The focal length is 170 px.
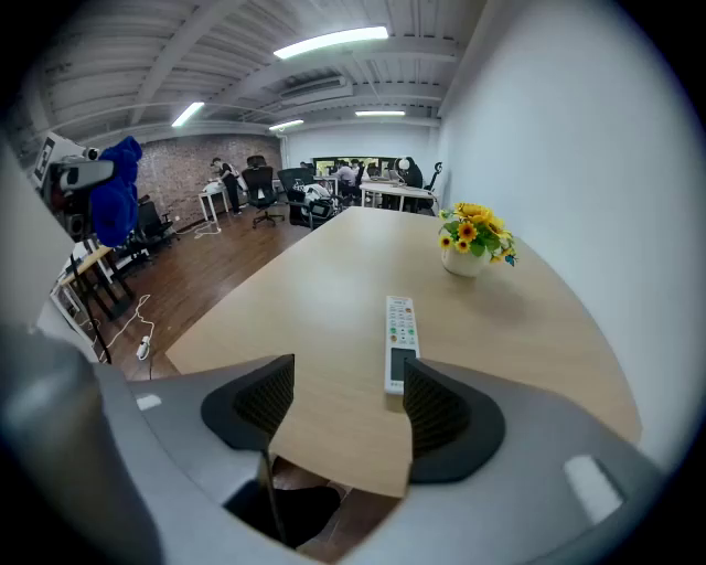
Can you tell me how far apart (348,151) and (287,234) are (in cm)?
373.8

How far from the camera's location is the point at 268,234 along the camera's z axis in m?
2.385

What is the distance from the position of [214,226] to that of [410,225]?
12.643 ft

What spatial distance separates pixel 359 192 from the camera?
374.5 cm

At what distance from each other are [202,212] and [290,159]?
3.347m

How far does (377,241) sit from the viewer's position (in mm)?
512

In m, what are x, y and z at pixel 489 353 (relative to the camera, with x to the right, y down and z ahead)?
(0.198, 0.112, 0.187)

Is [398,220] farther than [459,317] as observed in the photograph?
Yes

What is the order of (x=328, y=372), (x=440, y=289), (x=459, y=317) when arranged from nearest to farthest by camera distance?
1. (x=328, y=372)
2. (x=459, y=317)
3. (x=440, y=289)

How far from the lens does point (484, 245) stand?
0.965 ft

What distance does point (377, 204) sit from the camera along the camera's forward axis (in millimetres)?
3799

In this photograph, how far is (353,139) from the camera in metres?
4.037

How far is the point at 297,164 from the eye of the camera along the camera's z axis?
4.856m

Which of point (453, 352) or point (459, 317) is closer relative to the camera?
point (453, 352)

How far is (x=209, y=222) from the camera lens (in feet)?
10.041

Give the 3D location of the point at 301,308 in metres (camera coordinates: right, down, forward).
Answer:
(-0.085, 0.053, 0.268)

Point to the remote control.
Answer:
(399,337)

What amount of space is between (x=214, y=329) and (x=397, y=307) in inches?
12.12
